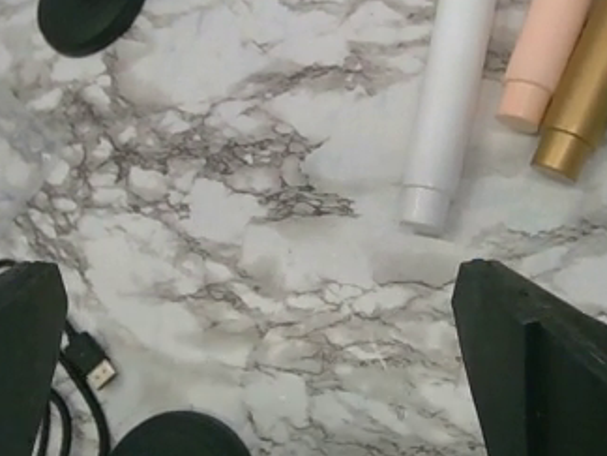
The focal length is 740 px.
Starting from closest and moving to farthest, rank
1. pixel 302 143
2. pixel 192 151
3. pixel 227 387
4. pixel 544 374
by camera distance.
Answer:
pixel 544 374 → pixel 227 387 → pixel 302 143 → pixel 192 151

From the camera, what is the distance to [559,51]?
398 millimetres

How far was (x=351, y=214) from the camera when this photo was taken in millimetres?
453

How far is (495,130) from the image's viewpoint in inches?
16.90

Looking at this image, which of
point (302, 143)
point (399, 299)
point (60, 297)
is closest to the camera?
point (60, 297)

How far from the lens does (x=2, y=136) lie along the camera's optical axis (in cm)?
61.2

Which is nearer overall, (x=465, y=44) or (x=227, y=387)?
(x=465, y=44)

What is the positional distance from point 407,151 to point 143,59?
24.0 cm

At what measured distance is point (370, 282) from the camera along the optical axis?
0.435 m

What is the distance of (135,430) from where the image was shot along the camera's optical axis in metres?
0.458

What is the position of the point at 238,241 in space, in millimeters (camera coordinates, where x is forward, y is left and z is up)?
(482, 42, -8)

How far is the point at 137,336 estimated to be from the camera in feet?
1.616

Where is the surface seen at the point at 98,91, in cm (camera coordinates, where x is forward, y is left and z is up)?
(57.9, 16.4, 11.0)

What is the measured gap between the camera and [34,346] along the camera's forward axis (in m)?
0.131

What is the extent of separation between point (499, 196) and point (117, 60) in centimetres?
32.9

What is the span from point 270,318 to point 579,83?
0.729 feet

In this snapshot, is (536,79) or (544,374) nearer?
(544,374)

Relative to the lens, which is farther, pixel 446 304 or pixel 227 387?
pixel 227 387

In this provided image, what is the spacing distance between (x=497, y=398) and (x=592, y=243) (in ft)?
0.957

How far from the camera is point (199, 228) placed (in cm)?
49.8

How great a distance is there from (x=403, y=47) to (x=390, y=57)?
1.0 cm

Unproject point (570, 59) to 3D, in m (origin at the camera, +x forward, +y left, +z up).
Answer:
(0.401, -0.146, 0.093)

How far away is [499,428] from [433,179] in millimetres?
293
